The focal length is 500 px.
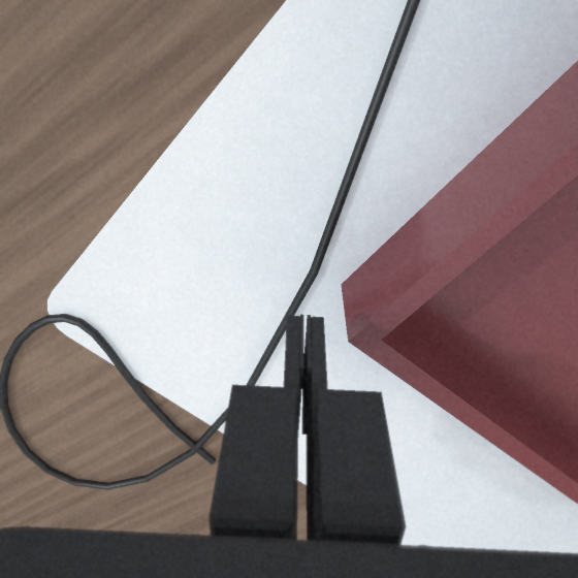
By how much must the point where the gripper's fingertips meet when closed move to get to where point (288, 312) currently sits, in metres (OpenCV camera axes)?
(-0.004, -0.008, 0.043)

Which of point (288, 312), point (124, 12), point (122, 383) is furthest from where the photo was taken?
point (122, 383)

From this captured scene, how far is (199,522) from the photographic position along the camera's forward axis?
0.263 meters

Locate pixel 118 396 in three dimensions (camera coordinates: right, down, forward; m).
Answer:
(-0.073, 0.046, 0.216)

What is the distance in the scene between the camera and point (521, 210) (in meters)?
0.130

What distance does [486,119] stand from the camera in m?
0.151

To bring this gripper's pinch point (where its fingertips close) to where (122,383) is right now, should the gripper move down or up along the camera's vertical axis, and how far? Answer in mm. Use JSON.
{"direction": "down", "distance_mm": 23}

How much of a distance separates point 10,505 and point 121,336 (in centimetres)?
13.5

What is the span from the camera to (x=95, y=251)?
0.178m

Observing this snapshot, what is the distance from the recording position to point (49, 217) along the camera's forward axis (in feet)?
0.563

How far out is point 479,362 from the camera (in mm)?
197

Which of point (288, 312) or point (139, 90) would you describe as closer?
point (139, 90)

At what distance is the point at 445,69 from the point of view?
14.4 centimetres

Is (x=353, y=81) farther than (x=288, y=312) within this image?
No

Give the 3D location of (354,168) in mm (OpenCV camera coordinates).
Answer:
(20, -37, 156)

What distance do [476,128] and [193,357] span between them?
13.2cm

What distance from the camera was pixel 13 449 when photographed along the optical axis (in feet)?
0.774

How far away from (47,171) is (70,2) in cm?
5.1

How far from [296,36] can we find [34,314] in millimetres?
139

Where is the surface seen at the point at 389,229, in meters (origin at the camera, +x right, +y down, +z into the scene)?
(0.034, -0.020, 0.171)

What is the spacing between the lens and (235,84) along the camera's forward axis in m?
0.147

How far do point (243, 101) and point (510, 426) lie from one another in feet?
0.471

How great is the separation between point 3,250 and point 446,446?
19.9cm

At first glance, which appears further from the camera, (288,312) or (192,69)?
(288,312)

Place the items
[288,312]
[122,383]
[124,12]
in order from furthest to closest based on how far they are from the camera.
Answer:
[122,383]
[288,312]
[124,12]

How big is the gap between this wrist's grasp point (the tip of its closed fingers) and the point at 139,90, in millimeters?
90
